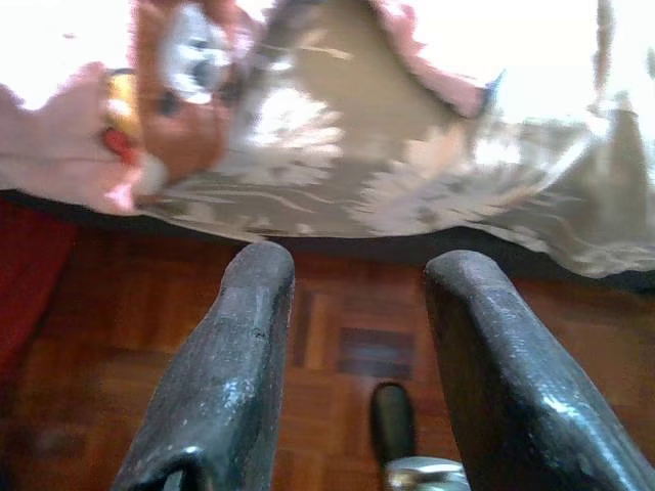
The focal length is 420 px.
**Question:** Depth estimate for the point at (x=358, y=126), please. Use a full sentence.
**Answer:** The range from the camera to the point at (x=358, y=126) is 0.285 m.

**Question:** i need the depth for the point at (x=410, y=135)
Use a full sentence.
**Answer:** Relative to the camera, the point at (x=410, y=135) sits at a depth of 0.289 m.

**Question:** Which is farther away in this picture, the point at (x=411, y=54) or the point at (x=491, y=198)? Use a full sentence.
**Answer:** Seen from the camera, of the point at (x=411, y=54) and the point at (x=491, y=198) the further one is the point at (x=491, y=198).

**Question:** What's the depth of the point at (x=73, y=36) in this frame? Use a full sentence.
**Answer:** The depth of the point at (x=73, y=36) is 0.244 m.

**Question:** The point at (x=343, y=434) — depth? Use a full sentence.
**Answer:** The estimated depth of the point at (x=343, y=434) from the camera is 0.674 m.

**Question:** Where along the depth axis is the point at (x=641, y=168), counting from the camera? Use a full sentence.
**Answer:** The image puts the point at (x=641, y=168) at a depth of 0.301 m.

